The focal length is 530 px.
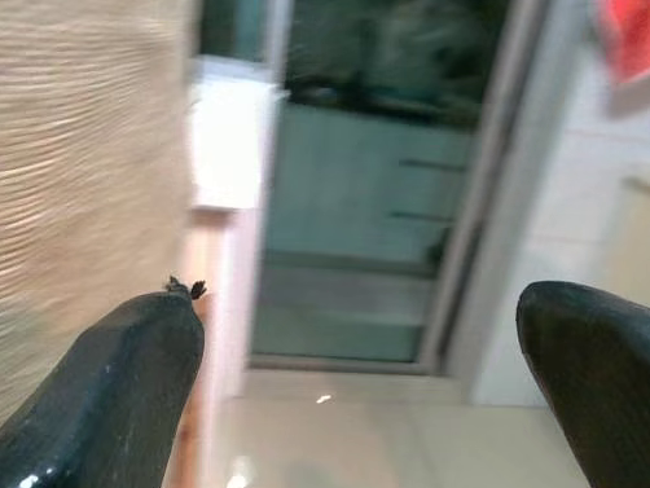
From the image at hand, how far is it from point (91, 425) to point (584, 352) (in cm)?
6.9

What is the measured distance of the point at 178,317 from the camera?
0.086 metres

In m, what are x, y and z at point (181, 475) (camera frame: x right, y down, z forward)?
(-0.213, 0.344, 0.769)

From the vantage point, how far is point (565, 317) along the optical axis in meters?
0.085

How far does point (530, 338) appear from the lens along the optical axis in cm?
9.6

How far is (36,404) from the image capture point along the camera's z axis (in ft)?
0.201

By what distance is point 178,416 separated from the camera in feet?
0.291

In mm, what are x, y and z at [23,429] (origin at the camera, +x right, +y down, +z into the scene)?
(-34, 21, 58)

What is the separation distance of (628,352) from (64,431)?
0.071m

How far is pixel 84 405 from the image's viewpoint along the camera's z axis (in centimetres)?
6.0

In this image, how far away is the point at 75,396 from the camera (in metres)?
0.061

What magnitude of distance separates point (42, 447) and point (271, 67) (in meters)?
1.069

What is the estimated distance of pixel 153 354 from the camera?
7.6cm

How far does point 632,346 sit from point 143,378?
6.6 centimetres

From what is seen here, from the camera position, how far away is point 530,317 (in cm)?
9.6

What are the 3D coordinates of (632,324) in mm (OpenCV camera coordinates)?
(43, 11, 73)
